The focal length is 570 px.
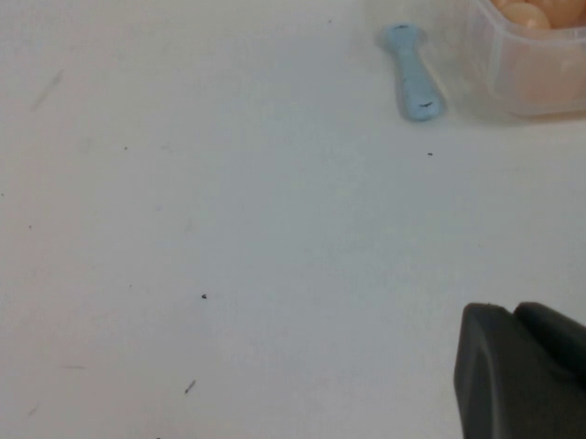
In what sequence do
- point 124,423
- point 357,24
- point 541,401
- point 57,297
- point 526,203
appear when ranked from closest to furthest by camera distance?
point 541,401 < point 124,423 < point 57,297 < point 526,203 < point 357,24

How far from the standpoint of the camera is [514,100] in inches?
15.46

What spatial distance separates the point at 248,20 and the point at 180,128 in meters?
0.21

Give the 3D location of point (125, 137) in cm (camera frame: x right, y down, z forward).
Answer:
(-12.3, -6.0, 41.8)

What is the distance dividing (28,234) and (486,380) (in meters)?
0.31

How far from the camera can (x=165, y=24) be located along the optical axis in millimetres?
577

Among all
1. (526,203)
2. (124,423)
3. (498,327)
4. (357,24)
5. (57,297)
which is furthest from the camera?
(357,24)

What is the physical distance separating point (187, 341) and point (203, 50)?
0.34 metres

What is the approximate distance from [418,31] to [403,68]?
4.4 cm

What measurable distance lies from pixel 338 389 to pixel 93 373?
113mm

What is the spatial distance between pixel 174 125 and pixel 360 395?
26.2 centimetres

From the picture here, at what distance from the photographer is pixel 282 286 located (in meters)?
0.30

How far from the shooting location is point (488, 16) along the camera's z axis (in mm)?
390

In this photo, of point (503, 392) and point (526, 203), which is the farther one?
point (526, 203)

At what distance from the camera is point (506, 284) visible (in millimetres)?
298

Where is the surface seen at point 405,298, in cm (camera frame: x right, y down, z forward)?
(5.8, 4.1, 29.2)

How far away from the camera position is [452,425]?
0.24 metres

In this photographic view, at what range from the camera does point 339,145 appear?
0.40m

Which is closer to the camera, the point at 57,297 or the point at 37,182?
the point at 57,297

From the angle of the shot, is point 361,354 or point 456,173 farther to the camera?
point 456,173

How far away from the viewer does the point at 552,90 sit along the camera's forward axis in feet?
1.27

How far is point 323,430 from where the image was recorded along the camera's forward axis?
0.24 meters

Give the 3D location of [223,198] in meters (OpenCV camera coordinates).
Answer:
(-0.044, -0.013, 0.360)
